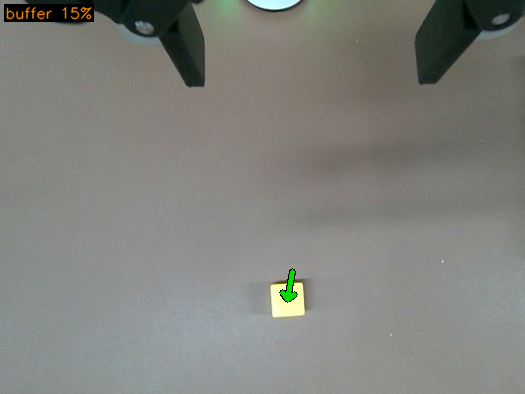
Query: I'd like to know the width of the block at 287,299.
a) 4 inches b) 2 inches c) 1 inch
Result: b
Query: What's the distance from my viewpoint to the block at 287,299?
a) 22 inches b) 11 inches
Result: a
